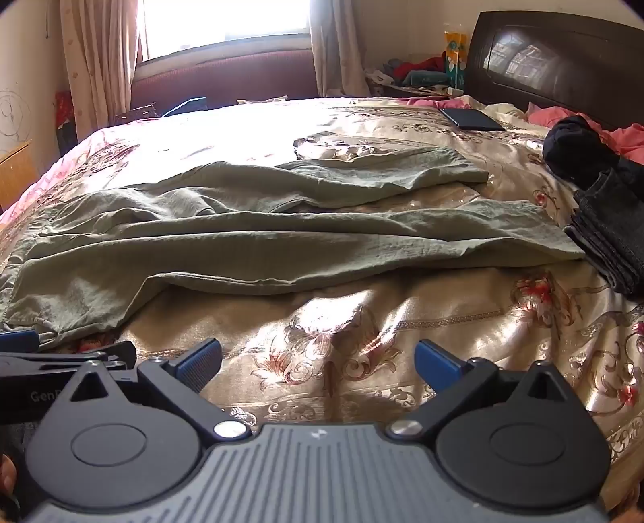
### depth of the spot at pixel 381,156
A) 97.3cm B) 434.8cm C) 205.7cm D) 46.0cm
D

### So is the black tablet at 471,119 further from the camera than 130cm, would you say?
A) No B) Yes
A

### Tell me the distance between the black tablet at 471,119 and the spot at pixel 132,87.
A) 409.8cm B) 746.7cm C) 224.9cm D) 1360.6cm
C

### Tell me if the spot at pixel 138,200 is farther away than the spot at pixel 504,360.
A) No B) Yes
B

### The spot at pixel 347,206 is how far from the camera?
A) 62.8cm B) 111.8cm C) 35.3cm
C

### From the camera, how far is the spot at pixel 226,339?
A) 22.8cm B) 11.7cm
A

